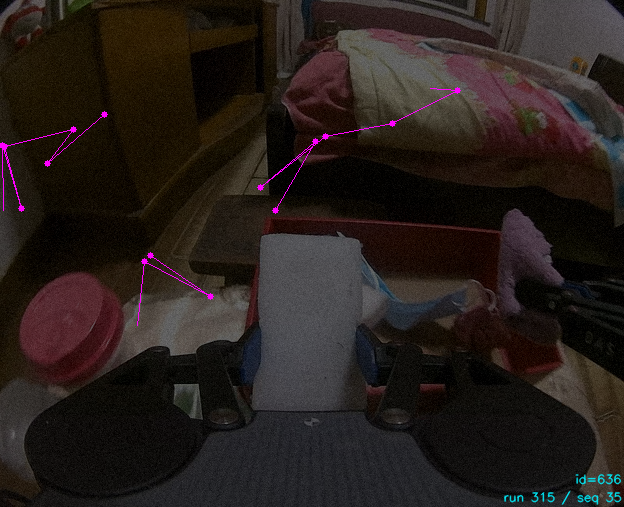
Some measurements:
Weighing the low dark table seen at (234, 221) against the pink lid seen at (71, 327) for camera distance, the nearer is the pink lid.
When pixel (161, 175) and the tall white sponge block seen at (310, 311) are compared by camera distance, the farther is pixel (161, 175).
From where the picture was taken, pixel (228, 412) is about 61 mm away.
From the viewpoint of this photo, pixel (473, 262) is 334 mm away.
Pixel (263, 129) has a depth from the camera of 1216 mm.
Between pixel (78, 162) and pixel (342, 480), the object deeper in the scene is pixel (78, 162).
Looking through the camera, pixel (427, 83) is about 336 mm away.
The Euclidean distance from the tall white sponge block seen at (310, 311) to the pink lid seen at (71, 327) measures 139 mm.
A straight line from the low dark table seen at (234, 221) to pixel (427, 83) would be 349 mm long.
